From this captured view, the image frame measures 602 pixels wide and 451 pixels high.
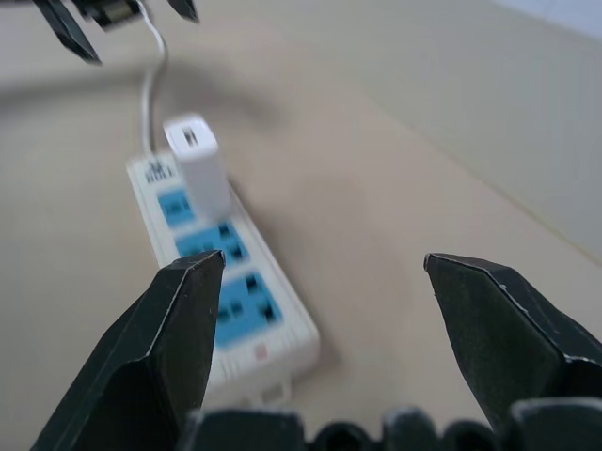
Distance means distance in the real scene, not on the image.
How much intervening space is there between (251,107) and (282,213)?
152mm

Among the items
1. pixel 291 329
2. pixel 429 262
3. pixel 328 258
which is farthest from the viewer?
pixel 328 258

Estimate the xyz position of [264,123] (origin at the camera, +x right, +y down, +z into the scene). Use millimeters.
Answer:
(-29, -95, 347)

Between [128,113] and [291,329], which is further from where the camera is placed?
[128,113]

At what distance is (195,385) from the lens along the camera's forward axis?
0.071 meters

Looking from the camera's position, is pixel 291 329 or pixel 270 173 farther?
pixel 270 173

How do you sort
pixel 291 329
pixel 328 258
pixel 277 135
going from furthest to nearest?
pixel 277 135
pixel 328 258
pixel 291 329

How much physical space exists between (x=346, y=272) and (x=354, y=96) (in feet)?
0.747

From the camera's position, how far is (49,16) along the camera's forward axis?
0.245 meters

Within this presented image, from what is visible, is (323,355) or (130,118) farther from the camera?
(130,118)

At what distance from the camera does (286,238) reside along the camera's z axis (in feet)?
0.823

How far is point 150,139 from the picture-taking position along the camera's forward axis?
32.4 cm

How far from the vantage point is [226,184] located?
0.681 feet

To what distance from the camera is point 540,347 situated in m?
0.061

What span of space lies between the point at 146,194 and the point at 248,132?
0.437 feet

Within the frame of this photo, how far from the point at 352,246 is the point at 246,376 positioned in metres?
0.116

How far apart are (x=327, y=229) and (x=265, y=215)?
45mm

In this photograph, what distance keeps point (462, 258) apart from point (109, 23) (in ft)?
1.033

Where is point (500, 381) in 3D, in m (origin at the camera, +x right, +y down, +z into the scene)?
(0.039, 0.030, 0.071)

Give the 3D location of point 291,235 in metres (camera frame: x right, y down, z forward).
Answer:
(-0.003, 0.007, 0.252)

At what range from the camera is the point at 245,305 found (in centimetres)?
17.9

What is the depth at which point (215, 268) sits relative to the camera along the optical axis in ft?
0.319

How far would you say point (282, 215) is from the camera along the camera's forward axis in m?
0.263
